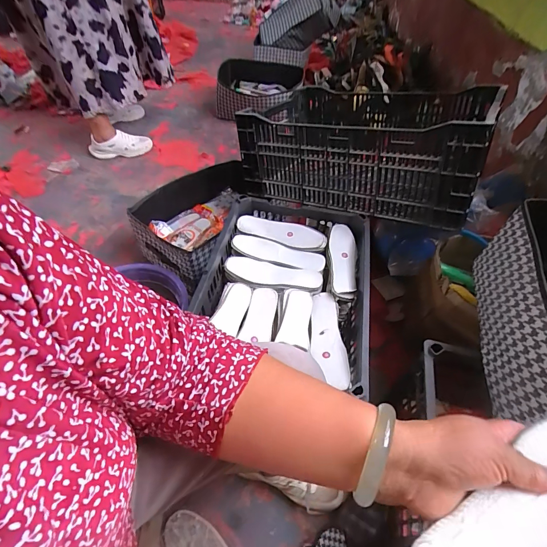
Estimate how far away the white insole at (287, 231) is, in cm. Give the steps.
Edges: (236, 223), (326, 243)
Real size ≈ 23.5 cm
Size in pixels = √((326 − 236)² + (243 − 223)²) = 92 px
Focal length ≈ 330 px
Distance from the camera = focal length × real size ÷ size in pixels = 330 × 23.5 ÷ 92 = 84.3 cm
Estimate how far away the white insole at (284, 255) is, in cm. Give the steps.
Edges: (231, 241), (325, 266)
Real size ≈ 23.7 cm
Size in pixels = √((325 − 231)² + (266 − 241)²) = 97 px
Distance from the camera = focal length × real size ÷ size in pixels = 330 × 23.7 ÷ 97 = 80.6 cm
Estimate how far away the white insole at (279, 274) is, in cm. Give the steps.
Edges: (224, 266), (322, 287)
Real size ≈ 23.6 cm
Size in pixels = √((322 − 224)² + (287 − 266)²) = 100 px
Distance from the camera = focal length × real size ÷ size in pixels = 330 × 23.6 ÷ 100 = 77.9 cm
